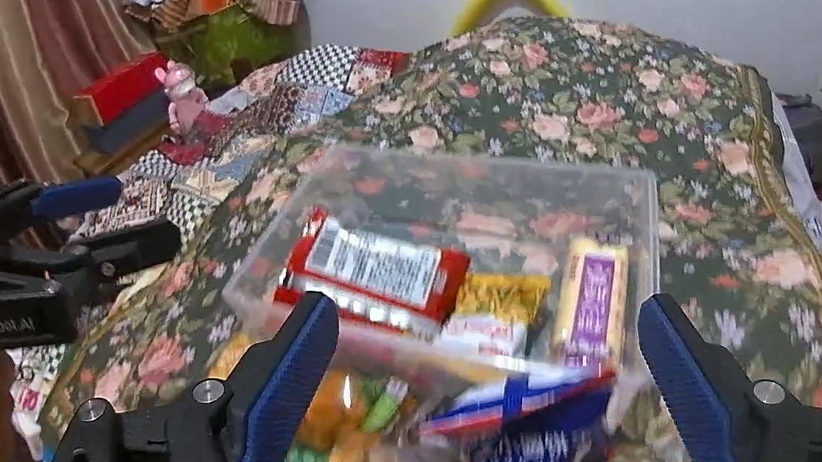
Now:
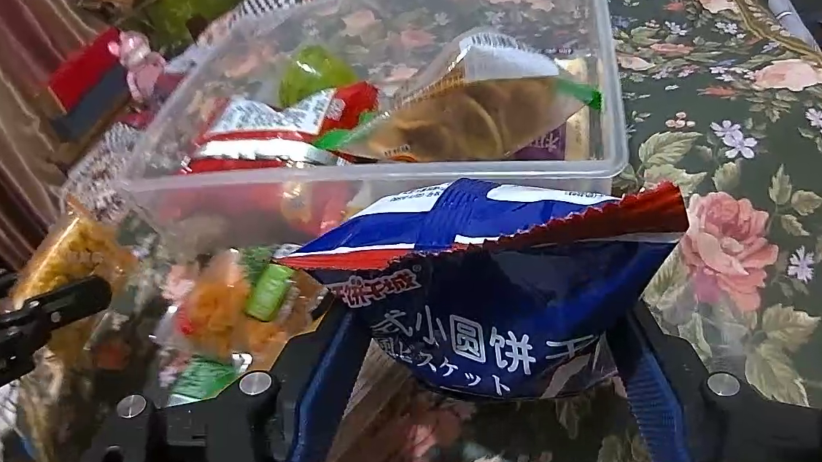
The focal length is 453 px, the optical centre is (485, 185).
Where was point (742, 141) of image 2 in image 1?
[734, 331]
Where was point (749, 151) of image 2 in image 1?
[738, 341]
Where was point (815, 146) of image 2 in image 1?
[788, 339]
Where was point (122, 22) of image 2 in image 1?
[166, 41]
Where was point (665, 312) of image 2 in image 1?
[658, 450]
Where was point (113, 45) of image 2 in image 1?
[160, 71]
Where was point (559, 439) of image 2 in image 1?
out of view
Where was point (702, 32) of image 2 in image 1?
[720, 195]
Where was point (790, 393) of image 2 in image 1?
out of view
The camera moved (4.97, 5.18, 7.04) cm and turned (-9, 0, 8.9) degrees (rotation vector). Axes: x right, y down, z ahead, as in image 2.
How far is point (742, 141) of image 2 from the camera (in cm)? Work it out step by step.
In image 1: (734, 331)
Lens distortion: too large to triangulate
Estimated depth ≈ 20.2 cm
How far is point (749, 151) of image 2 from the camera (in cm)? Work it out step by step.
In image 1: (738, 341)
Lens distortion: too large to triangulate
Estimated depth ≈ 19.7 cm
